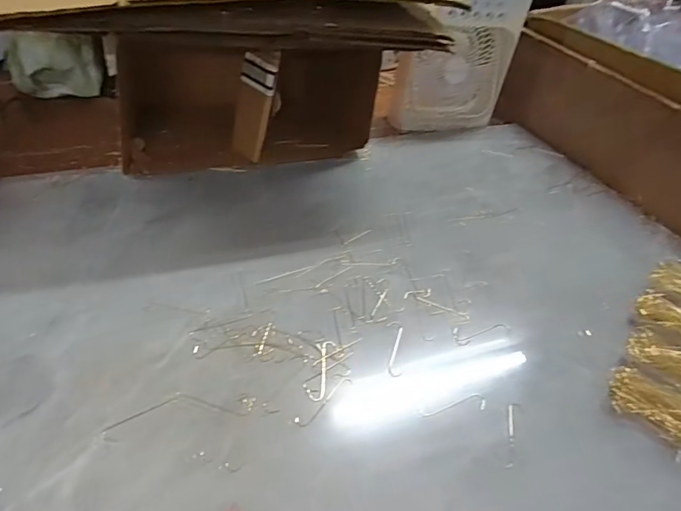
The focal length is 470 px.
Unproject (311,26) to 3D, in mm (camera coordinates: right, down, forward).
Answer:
(-31, -239, 475)

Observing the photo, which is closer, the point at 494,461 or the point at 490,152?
the point at 494,461

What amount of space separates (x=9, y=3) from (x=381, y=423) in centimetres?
49.0

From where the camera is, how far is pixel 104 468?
0.344 m

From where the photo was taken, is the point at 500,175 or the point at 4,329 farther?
the point at 500,175

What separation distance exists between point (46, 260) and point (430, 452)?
0.434 m

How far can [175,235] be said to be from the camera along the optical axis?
53.6 centimetres

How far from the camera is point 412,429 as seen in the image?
1.326 feet

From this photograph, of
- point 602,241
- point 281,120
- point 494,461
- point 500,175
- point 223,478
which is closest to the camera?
point 223,478

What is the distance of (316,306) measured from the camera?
48.6cm

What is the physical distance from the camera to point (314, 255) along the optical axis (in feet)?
1.785

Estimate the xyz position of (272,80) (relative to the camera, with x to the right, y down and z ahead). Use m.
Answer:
(-0.091, -0.234, 0.610)

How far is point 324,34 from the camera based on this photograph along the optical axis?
489 mm

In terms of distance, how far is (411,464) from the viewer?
38.0 cm

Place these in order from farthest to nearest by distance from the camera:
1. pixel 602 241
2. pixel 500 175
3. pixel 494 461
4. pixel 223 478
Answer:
1. pixel 500 175
2. pixel 602 241
3. pixel 494 461
4. pixel 223 478

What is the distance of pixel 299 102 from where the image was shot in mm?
854

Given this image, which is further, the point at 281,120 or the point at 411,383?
the point at 281,120

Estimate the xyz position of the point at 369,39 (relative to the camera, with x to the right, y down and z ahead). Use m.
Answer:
(0.032, -0.236, 0.503)

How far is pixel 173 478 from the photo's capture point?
0.343 m

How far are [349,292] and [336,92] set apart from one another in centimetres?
46.3

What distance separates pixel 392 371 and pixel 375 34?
1.159 ft

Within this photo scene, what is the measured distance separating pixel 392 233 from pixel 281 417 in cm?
28.8

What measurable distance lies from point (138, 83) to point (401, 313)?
0.495 meters
